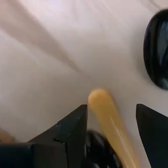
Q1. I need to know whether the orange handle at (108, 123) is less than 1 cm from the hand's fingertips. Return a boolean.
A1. False

